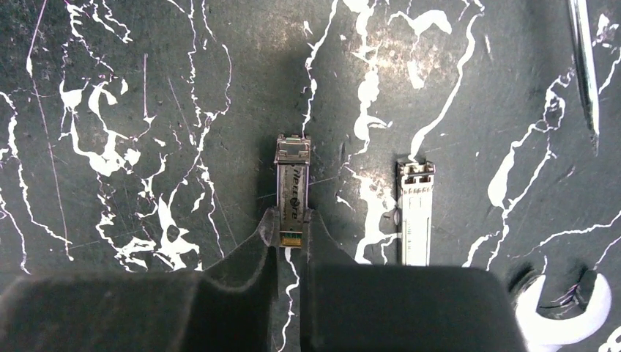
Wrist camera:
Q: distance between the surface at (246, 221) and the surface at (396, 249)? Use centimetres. 7.5
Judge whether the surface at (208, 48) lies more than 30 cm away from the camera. nope
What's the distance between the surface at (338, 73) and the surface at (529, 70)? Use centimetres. 7.8
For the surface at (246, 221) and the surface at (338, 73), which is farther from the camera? surface at (246, 221)
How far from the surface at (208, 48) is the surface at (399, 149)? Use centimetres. 9.1
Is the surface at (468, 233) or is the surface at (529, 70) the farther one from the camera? surface at (468, 233)
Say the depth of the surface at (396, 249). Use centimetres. 15.8
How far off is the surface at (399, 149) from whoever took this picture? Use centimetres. 14.1
